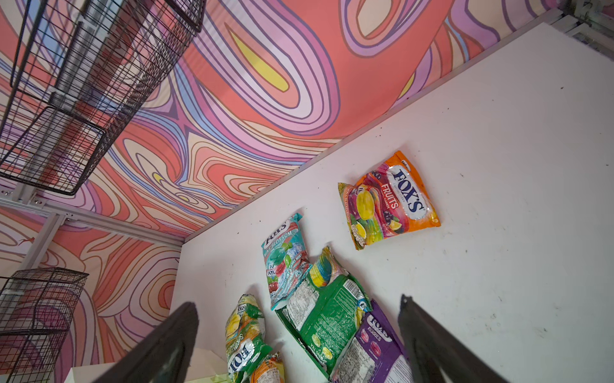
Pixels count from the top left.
The gripper is lined up with the green packet @ <320, 315> once it moves five centimetres to the right and twenty-five centimetres down.
The gripper is lined up with the purple packet @ <374, 361> once it moves eleven centimetres to the right and twenty-four centimetres down.
Depth-wise, along the approach, the green packet @ <320, 315> lies in front of the fingers by seventeen centimetres.
Along the camera's viewing axis, the purple packet @ <374, 361> is twenty-nine centimetres out.
